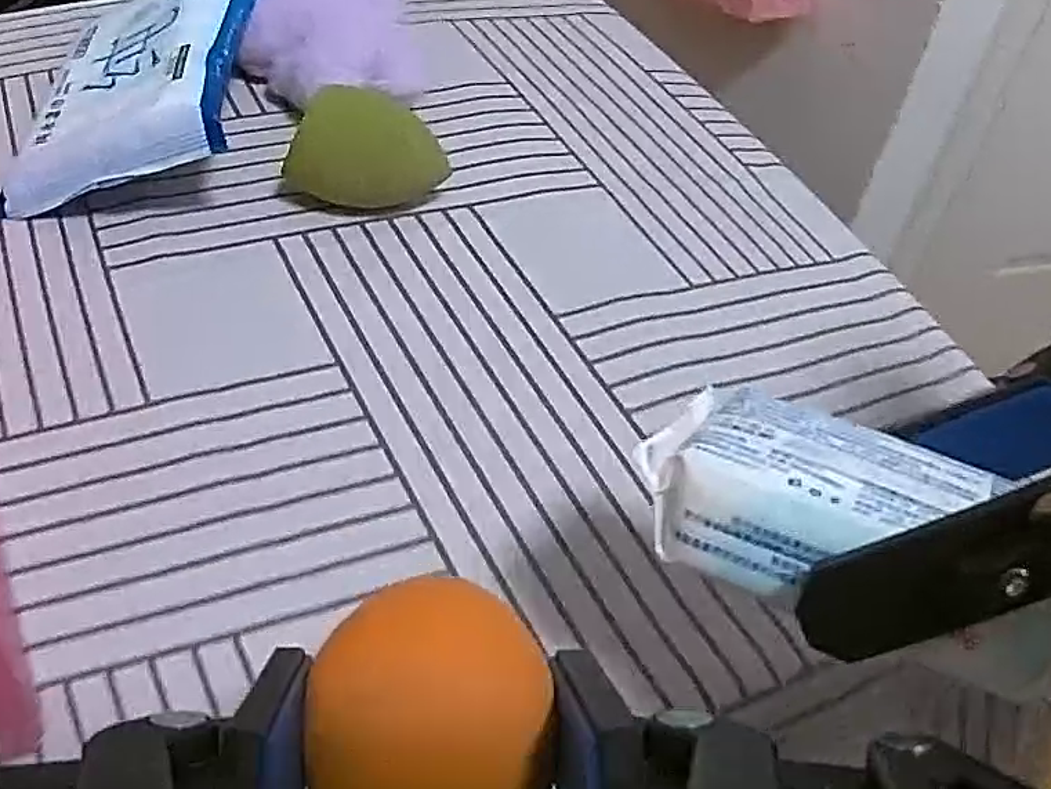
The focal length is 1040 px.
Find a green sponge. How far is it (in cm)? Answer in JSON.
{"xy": [363, 149], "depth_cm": 31.6}
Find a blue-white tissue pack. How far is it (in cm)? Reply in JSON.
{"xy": [136, 94], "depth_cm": 31.0}
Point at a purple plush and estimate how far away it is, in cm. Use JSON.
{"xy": [336, 18], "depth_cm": 36.0}
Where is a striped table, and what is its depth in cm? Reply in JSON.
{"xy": [412, 357], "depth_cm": 29.1}
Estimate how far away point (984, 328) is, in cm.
118.4
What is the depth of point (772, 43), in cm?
96.3
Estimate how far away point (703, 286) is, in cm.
32.9
